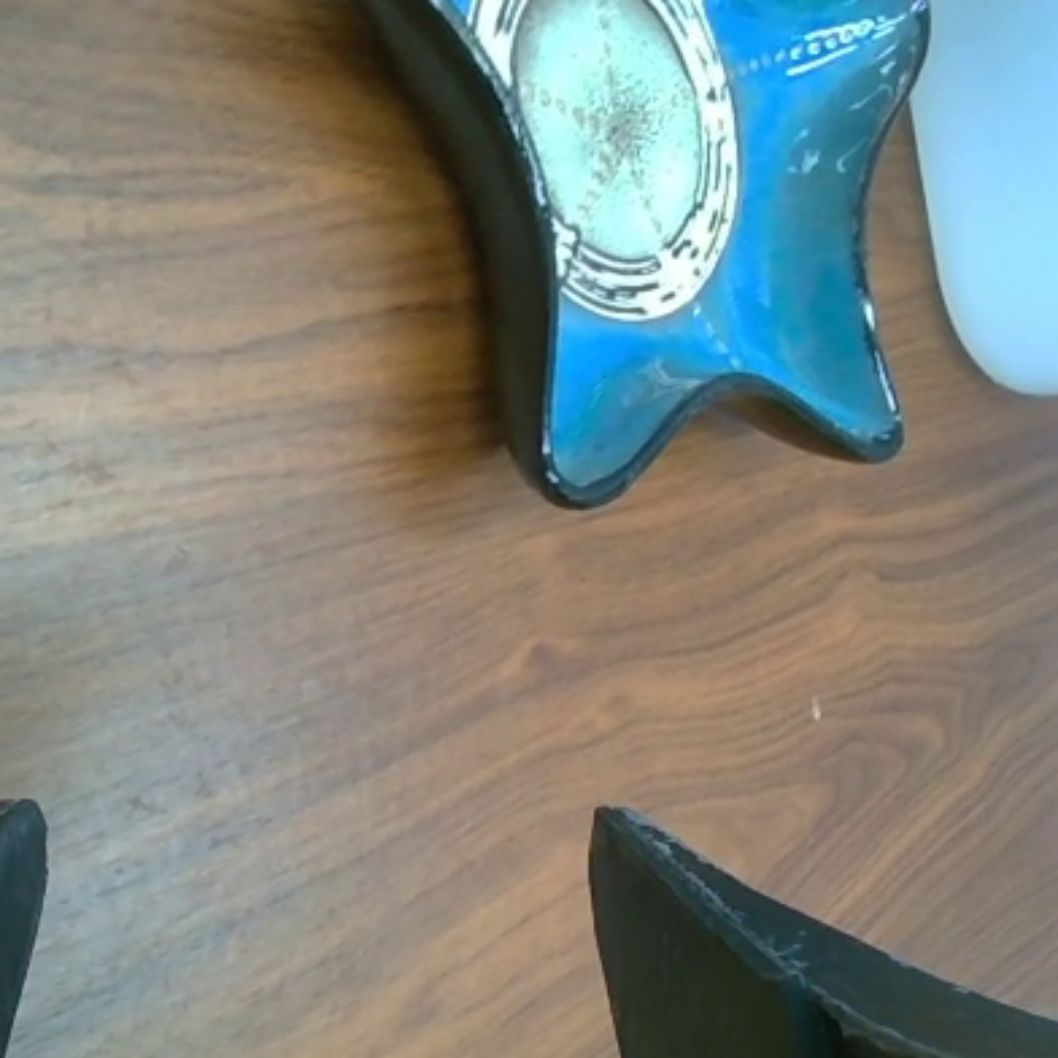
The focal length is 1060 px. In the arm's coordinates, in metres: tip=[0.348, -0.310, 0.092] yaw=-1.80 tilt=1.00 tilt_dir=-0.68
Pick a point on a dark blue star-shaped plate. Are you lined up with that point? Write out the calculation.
Dark blue star-shaped plate: at (665, 160)
Where the gripper would land if lowered vertically: (112, 781)
Error right in the image ≈ 0.153 m
Error up in the image ≈ 0.165 m
Image right, in the arm's axes = (cos(yaw), sin(yaw)) = (cos(-1.80), sin(-1.80)) = (-0.227, -0.974)
Image up, in the arm's axes = (-sin(yaw), cos(yaw)) = (0.974, -0.227)
Move = error right × image right + error up × image up = 0.153 × (-0.227, -0.974) + 0.165 × (0.974, -0.227) = (0.126, -0.186) m
Target = tip + move = (0.348, -0.310) + (0.126, -0.186) = (0.474, -0.496) m
Length of the move = √(0.126² + (-0.186)²) = 0.225 m
Lined up (within 0.02 m)? 0.225 ≥ 0.02, so no
